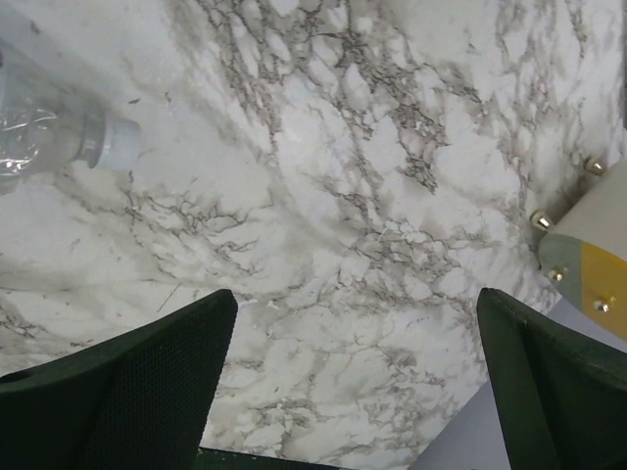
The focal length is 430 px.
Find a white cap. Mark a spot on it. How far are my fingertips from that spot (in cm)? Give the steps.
Where the fingertips would meet: pixel (353, 293), depth ~ 14.9 cm
White cap: pixel (123, 134), depth ~ 22.7 cm
Ahead = object depth - fingertip depth = 22.7 - 14.9 = 7.8 cm
Right of the fingertips ~ -12.8 cm
Down from the fingertips ~ -7.6 cm
Straight-line distance = sqrt(ahead**2 + right**2 + down**2) = sqrt(7.8**2 + (-12.8)**2 + (-7.6)**2) = 16.8 cm
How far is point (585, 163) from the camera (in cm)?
65.3
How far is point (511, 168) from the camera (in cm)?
54.1
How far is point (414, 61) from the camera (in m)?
0.367
